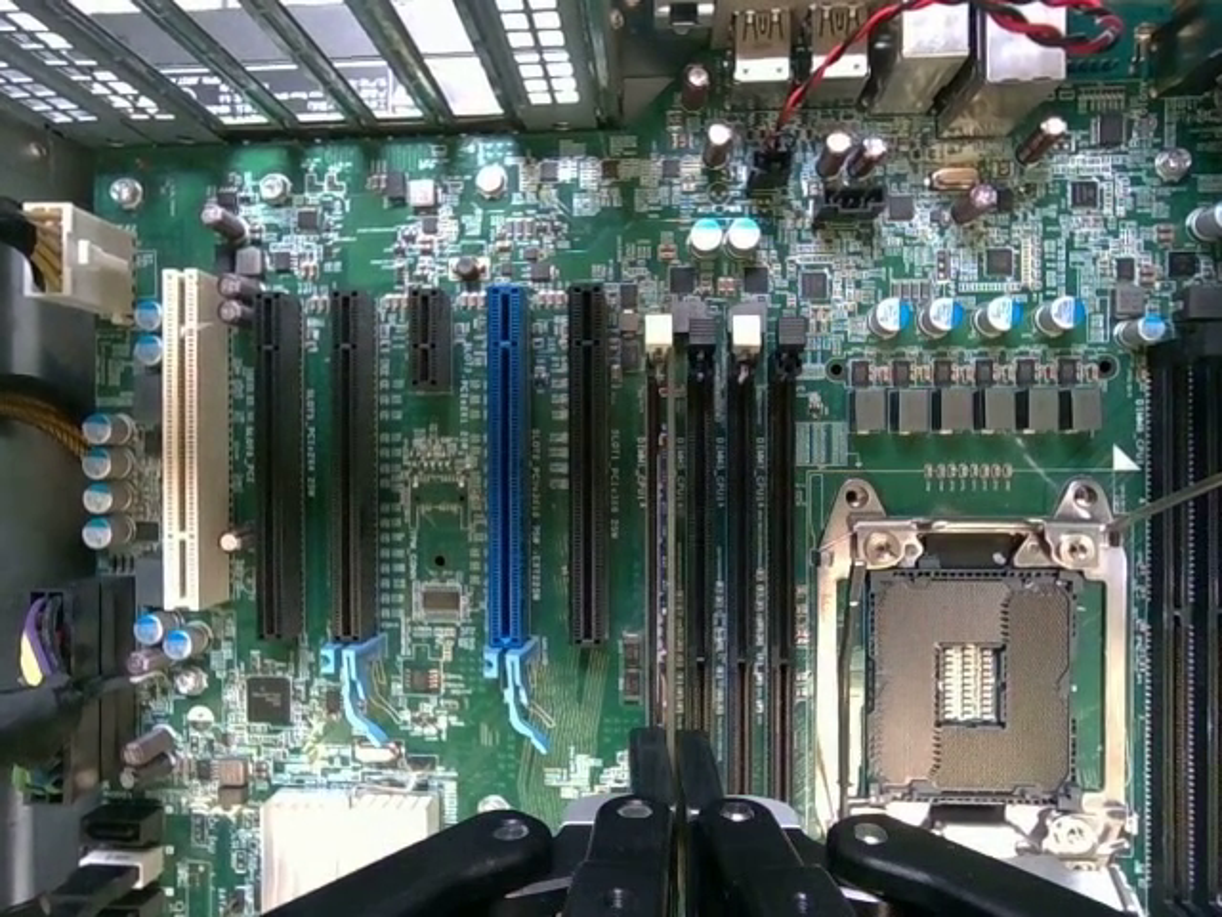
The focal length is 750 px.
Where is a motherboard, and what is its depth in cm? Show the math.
Pixel: (516, 449)
Edges: (92, 484), (1171, 478)
Apparent span = sqrt((1171 - 92)^2 + (484 - 478)^2) = 1079 px
True span: about 27.6 cm
Depth = focal length * true span / apparent span = 750 * 27.6 / 1079 = 19.2 cm
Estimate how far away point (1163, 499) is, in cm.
16.7
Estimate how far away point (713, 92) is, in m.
0.192
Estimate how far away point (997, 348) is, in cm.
18.9
